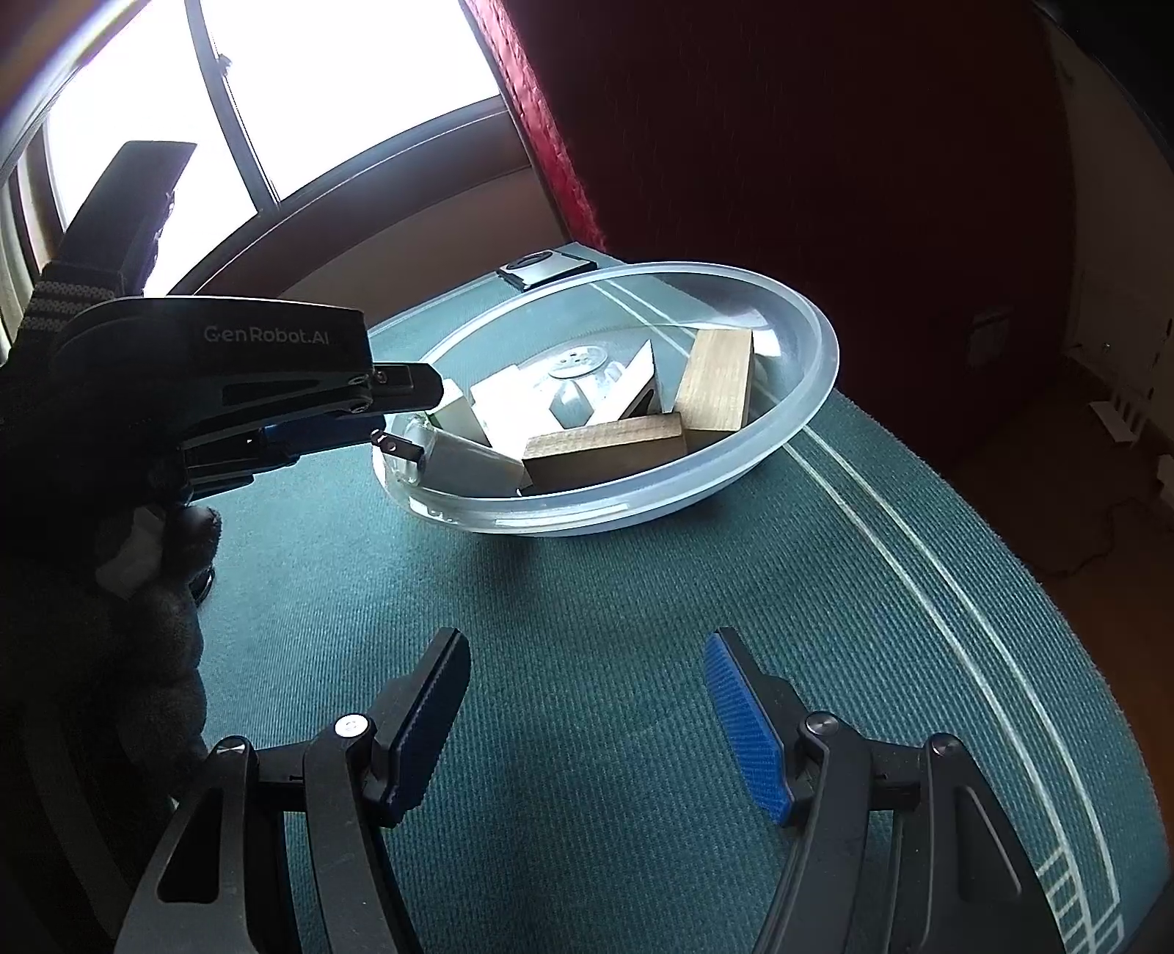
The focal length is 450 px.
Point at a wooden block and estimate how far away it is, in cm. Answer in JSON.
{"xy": [588, 455], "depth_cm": 16.1}
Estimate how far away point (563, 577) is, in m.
0.159
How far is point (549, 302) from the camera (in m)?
0.284
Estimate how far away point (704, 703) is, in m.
0.117
